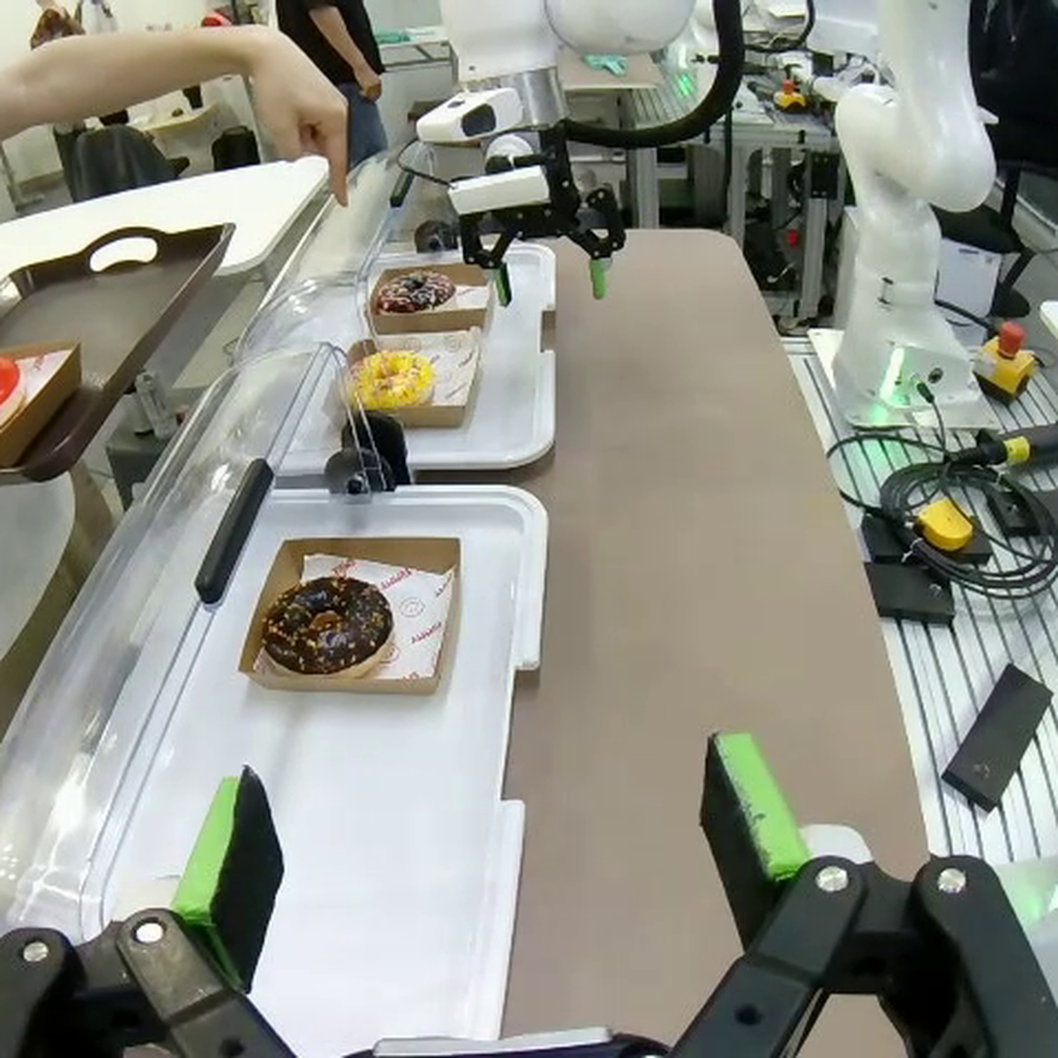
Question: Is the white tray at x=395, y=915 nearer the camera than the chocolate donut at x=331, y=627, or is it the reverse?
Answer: white tray

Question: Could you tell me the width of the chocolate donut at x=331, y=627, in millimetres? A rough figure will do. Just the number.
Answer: 90

